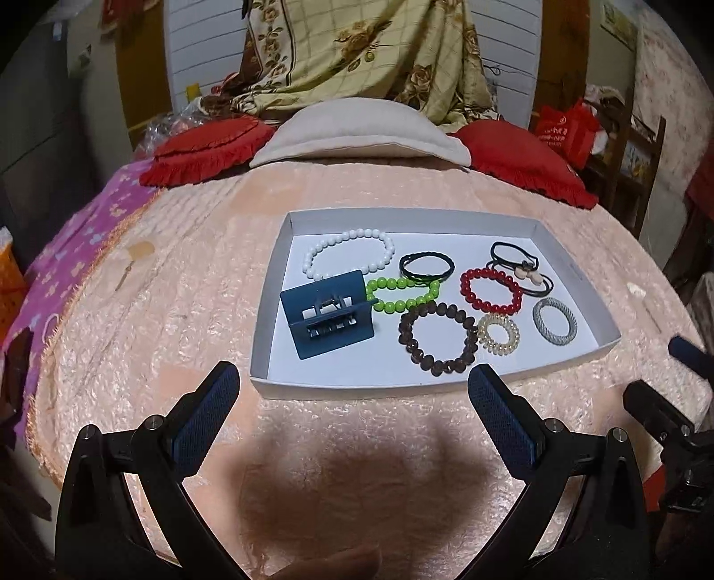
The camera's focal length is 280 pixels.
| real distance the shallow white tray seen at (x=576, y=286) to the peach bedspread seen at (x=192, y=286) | 16.9in |
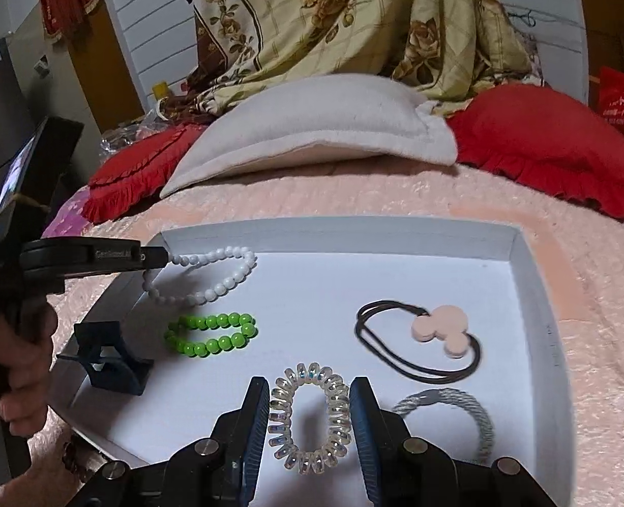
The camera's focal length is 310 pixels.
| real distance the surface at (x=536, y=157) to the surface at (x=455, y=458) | 14.0in |
